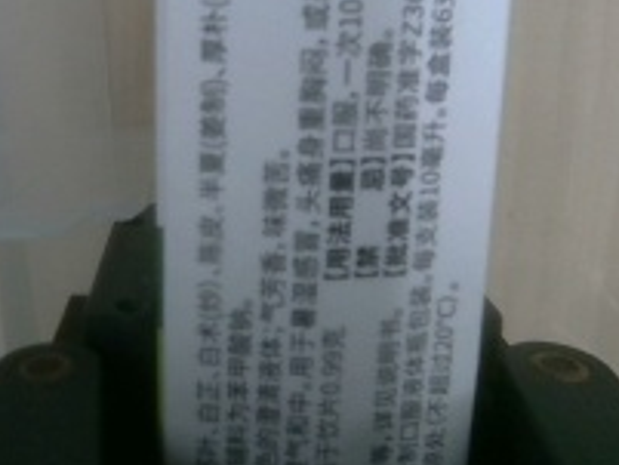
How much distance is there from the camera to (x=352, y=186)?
0.064m

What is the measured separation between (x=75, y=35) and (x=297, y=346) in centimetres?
12.9

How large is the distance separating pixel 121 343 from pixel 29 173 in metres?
0.112

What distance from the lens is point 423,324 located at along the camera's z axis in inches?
2.72

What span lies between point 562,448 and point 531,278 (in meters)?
0.140

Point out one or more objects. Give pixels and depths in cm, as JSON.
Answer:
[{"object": "box", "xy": [340, 137], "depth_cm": 6.2}]

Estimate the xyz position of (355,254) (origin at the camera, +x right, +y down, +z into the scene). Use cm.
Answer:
(0.4, 0.2, 6.5)

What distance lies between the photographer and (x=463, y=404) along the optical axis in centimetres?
7.2

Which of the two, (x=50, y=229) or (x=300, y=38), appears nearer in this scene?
(x=300, y=38)

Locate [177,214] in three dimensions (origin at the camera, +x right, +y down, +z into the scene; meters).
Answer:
(-0.012, -0.002, 0.061)

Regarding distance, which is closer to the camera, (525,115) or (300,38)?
(300,38)

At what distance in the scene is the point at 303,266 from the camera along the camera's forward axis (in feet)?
0.212

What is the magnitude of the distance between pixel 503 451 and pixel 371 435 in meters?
0.015

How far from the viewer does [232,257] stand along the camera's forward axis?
2.49 inches

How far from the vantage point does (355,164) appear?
6.3 cm

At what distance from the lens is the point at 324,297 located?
0.066 metres

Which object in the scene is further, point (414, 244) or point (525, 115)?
point (525, 115)

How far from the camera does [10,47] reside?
160mm
